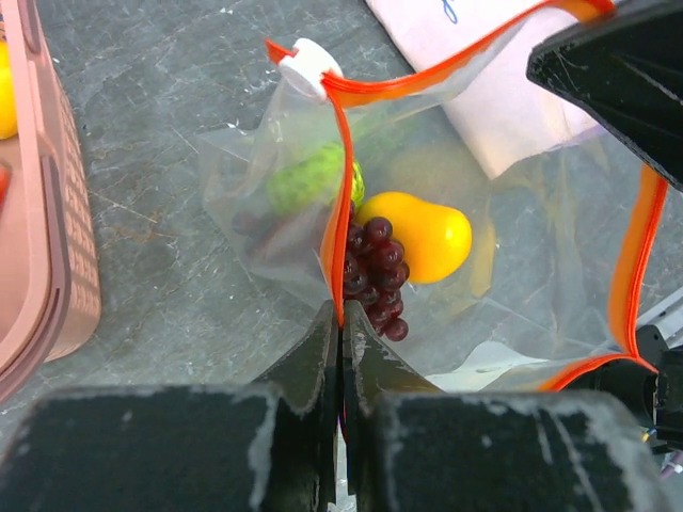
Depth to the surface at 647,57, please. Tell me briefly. About 12.7 cm from the camera.
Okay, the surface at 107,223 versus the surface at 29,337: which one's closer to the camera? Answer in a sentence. Pretty sure it's the surface at 29,337.
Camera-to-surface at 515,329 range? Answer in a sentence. I'd say 43.9 cm.
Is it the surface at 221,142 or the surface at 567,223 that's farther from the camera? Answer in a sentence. The surface at 567,223 sits farther back.
